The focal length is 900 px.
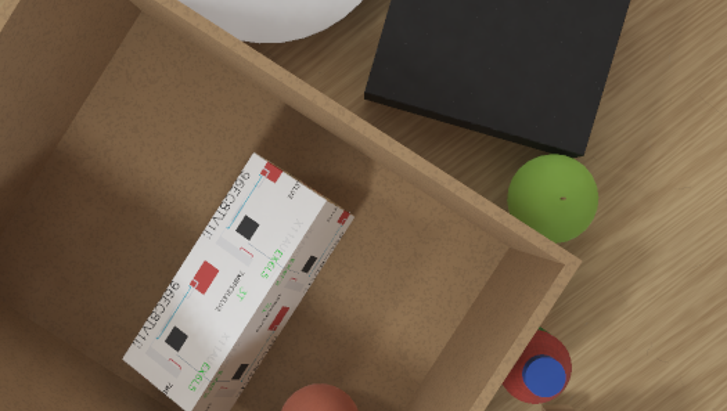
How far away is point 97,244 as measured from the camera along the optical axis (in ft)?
2.60

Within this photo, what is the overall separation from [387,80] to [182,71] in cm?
18.6

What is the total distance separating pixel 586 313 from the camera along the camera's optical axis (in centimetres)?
79.6

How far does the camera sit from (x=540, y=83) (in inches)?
29.31

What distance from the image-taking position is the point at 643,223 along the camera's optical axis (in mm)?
796

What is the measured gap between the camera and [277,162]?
31.19 inches

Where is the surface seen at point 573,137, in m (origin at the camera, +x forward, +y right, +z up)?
(0.745, 0.173, 0.056)

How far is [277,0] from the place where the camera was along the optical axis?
2.585 ft

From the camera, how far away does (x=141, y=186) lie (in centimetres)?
79.2

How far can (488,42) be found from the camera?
29.30 inches

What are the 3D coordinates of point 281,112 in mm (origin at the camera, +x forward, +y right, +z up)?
(792, -72, 81)

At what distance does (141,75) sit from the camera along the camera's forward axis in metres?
0.79

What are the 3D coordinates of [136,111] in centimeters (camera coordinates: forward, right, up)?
(79.2, -20.0, 8.3)
